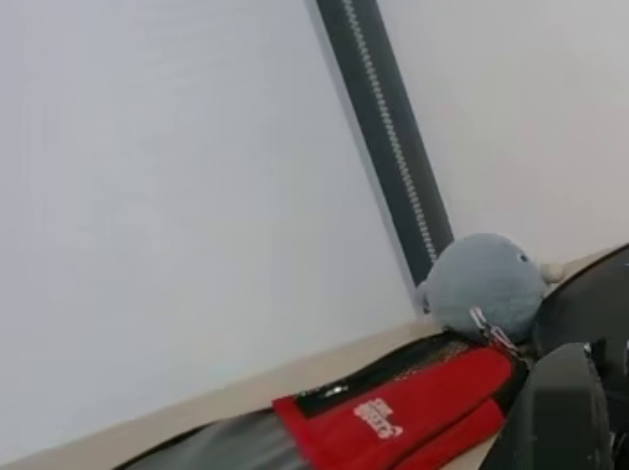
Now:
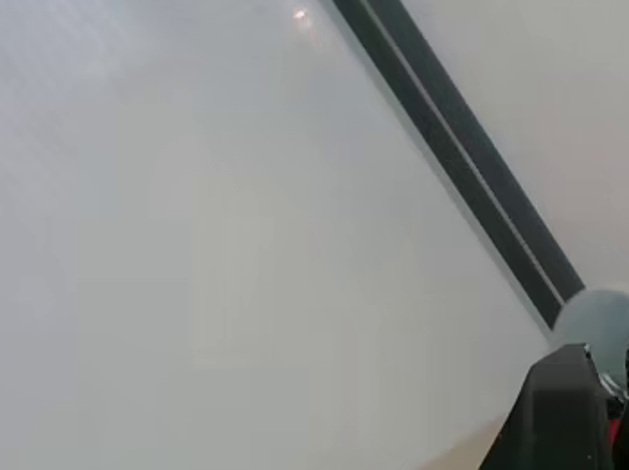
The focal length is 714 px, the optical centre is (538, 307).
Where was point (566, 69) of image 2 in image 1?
[492, 38]
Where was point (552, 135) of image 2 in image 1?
[463, 96]
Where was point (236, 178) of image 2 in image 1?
[130, 42]
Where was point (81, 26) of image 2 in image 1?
out of view
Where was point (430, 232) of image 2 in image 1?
[321, 155]
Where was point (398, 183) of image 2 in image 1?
[300, 98]
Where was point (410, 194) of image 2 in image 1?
[310, 112]
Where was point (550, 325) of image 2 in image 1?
[416, 275]
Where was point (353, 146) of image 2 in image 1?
[264, 47]
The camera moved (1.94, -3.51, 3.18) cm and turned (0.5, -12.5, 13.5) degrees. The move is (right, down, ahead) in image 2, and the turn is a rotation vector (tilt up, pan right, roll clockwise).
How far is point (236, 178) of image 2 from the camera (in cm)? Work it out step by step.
Match in image 1: (130, 42)
Lens distortion: too large to triangulate
Depth by eye ~ 66.9 cm
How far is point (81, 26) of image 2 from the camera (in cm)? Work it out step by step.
Match in image 1: out of view, so can't triangulate
Depth by eye ~ 61.8 cm
